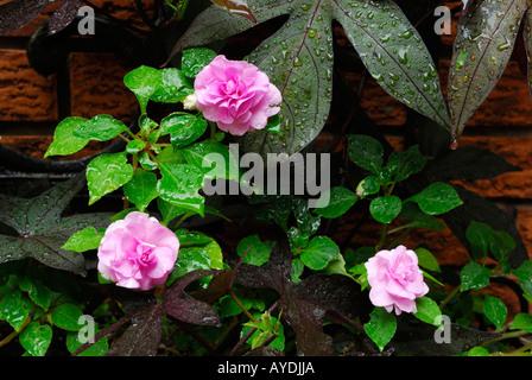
Estimate the distance from the camera to the dark purple leaf at (153, 317). [centimetres]
37.9
I'd like the distance from the camera to the green leaf at (100, 128). [centimetres]
39.4
The dark purple leaf at (153, 317) to the green leaf at (100, 128), how far? [centimetres]
11.3
How far is the pink impatiens blossom at (235, 95) from where the picture was taken? [centimetres]
37.5
Where along the depth axis is the point at (168, 170), counting from the camera? [centimetres]
38.5
Tell me how far into the scene the point at (102, 125) sits, measured from the camera. [centimetres]
39.7
What's the straight distance from the pink impatiens blossom at (235, 95) over to the point at (168, 170)? [centimetres]
5.7
